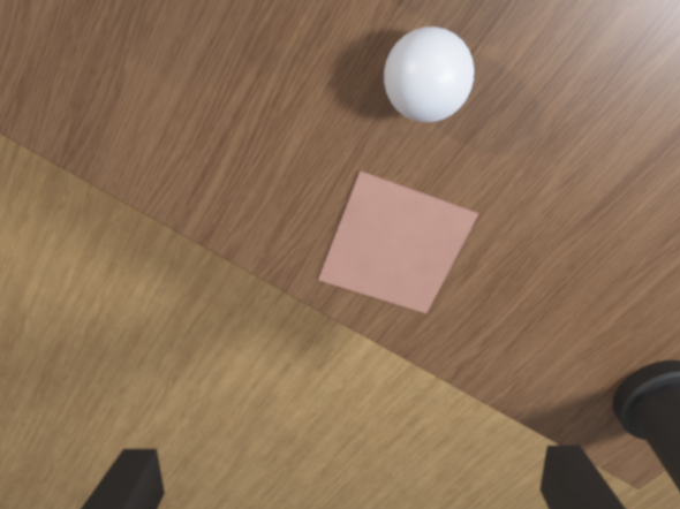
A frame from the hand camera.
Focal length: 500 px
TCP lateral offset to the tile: right by 1.4in
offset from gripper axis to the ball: right by 1.8in and up by 3.4in
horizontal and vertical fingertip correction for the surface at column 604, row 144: right by 7.4in and up by 1.5in
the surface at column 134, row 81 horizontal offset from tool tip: left by 5.9in
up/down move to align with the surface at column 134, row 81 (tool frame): up by 3.3in
